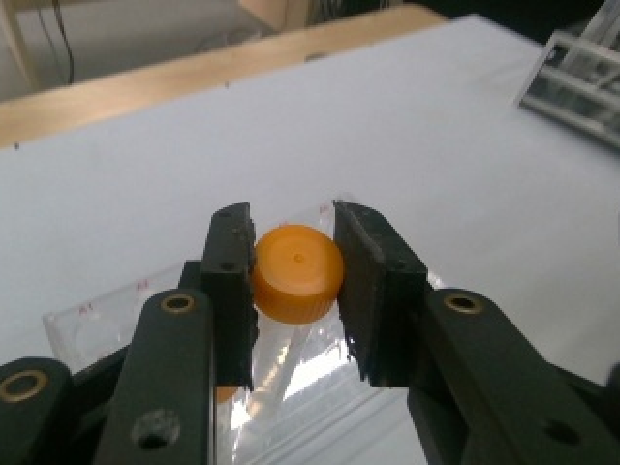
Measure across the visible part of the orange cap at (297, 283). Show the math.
Actual span ≈ 2.2 cm
Edges: (297, 225), (297, 324)
Span in pixels = 324 - 225 = 99 px
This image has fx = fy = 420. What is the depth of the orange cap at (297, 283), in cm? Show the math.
Depth = focal length × actual span / span in pixels = 420 × 2.2 / 99 = 9.3 cm
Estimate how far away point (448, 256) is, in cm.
29.1
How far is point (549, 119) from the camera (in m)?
0.41
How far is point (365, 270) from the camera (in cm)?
8.4
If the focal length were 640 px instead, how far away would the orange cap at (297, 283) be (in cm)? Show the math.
Depth = focal length × actual span / span in pixels = 640 × 2.2 / 99 = 14.2 cm
